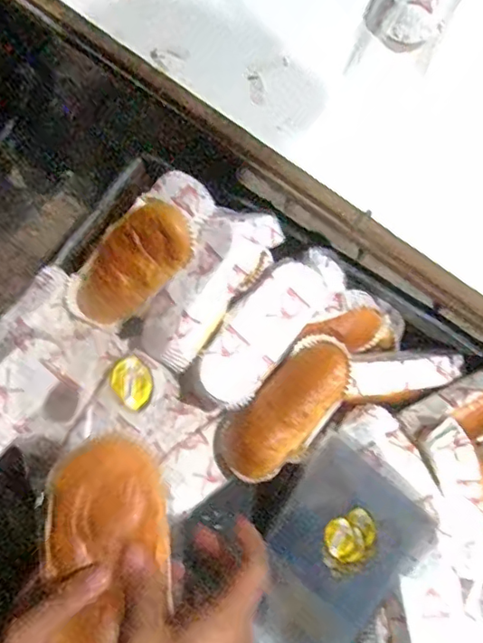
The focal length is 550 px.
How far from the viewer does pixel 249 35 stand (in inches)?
22.39

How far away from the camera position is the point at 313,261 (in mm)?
531

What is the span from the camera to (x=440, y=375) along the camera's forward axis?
525mm

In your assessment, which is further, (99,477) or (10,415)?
(10,415)

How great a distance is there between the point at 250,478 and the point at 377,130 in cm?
35.0

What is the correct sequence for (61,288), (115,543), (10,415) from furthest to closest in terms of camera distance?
1. (61,288)
2. (10,415)
3. (115,543)

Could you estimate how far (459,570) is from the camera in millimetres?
465

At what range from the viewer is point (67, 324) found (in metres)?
0.55

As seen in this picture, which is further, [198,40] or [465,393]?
[198,40]

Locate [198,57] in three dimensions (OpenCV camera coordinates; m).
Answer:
(-0.042, -0.254, 0.563)

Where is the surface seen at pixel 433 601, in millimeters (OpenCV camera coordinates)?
(164, 240, 453)

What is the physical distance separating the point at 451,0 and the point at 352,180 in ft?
0.64

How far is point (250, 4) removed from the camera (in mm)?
583

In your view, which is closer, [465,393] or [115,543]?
[115,543]

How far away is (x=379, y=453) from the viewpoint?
451mm

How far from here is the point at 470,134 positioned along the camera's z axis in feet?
1.76

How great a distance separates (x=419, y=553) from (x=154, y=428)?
25.9 centimetres

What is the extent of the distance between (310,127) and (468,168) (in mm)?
153

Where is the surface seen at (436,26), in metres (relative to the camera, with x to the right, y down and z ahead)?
(0.182, -0.274, 0.546)

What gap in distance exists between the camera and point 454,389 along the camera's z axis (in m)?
0.51

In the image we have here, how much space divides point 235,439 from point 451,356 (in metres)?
0.23

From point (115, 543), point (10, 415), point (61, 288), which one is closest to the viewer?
point (115, 543)

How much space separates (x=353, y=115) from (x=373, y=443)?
312mm
